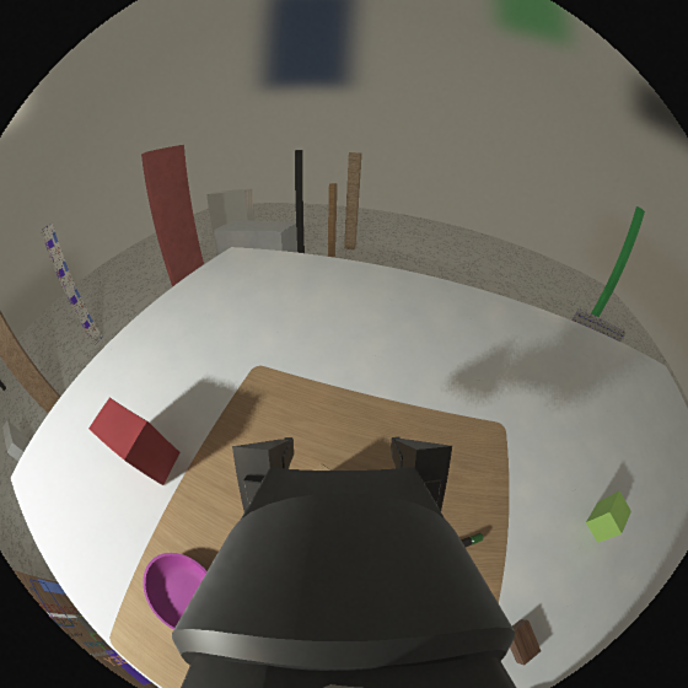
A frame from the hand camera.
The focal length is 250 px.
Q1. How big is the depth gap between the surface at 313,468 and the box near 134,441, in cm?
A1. about 7.1 cm

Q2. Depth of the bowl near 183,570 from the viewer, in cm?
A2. about 12.4 cm

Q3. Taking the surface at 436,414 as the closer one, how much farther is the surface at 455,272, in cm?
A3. about 192.8 cm

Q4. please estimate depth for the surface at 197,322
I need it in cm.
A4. about 38.5 cm

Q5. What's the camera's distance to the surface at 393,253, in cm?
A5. about 241.0 cm

